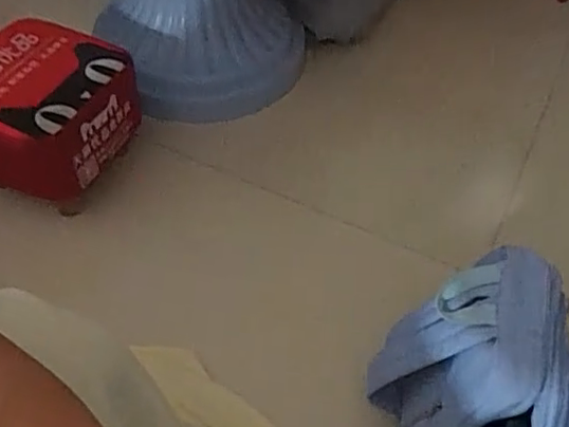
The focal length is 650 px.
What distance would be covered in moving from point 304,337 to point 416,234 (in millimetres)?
653

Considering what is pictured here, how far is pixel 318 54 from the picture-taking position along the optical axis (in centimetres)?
159.8

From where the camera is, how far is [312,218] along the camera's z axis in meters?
1.198

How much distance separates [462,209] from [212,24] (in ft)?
2.845

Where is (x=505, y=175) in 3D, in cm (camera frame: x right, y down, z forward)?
(55.8, -9.5, 166.4)

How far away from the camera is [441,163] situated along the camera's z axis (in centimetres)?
169.7

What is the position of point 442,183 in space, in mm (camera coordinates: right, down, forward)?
(415, -79, 1721)

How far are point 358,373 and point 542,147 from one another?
79.8cm

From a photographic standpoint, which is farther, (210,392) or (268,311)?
(268,311)

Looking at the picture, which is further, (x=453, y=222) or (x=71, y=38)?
(x=453, y=222)

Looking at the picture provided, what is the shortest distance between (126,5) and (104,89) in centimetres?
39.4

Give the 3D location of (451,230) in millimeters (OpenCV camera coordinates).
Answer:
(446, 47, 1756)

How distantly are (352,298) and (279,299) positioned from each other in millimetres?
149

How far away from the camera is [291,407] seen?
4.061 feet

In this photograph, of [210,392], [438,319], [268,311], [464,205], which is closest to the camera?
[438,319]

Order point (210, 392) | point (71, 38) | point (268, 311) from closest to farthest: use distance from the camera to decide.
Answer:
point (210, 392) → point (71, 38) → point (268, 311)

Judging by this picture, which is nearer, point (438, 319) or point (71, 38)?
point (438, 319)

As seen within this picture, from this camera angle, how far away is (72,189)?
1081mm

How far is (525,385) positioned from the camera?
0.717 meters

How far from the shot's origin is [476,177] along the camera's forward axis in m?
1.684

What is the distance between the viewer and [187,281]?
1380 mm

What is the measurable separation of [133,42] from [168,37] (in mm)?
121

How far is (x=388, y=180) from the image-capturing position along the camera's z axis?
175.0 cm
